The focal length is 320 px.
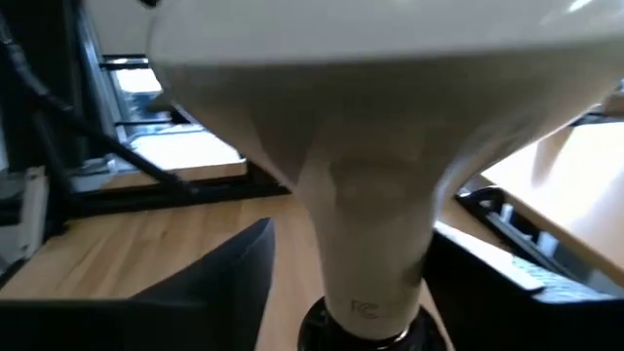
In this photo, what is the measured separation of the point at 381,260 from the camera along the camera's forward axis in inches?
3.28

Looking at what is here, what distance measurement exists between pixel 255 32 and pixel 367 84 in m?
0.021

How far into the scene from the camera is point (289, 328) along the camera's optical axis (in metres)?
0.359

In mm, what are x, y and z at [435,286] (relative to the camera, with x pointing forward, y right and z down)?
(92, 34, 32)

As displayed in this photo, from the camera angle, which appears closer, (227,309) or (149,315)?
(149,315)

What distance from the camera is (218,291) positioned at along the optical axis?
61 millimetres

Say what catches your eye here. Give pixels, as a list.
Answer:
- black socket (422,336)

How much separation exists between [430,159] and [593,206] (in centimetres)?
75.2

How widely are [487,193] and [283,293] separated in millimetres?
394

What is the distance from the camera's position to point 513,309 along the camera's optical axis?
2.38 inches

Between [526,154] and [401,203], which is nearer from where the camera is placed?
[401,203]

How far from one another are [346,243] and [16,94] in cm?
61.8

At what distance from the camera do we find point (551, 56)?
0.157 feet

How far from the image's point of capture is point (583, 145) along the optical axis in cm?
89.0

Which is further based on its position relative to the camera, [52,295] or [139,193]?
[139,193]

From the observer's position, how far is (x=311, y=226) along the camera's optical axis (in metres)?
0.535

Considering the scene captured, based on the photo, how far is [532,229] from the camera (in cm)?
59.9

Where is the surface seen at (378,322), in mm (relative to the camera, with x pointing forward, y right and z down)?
(95, 19, 44)
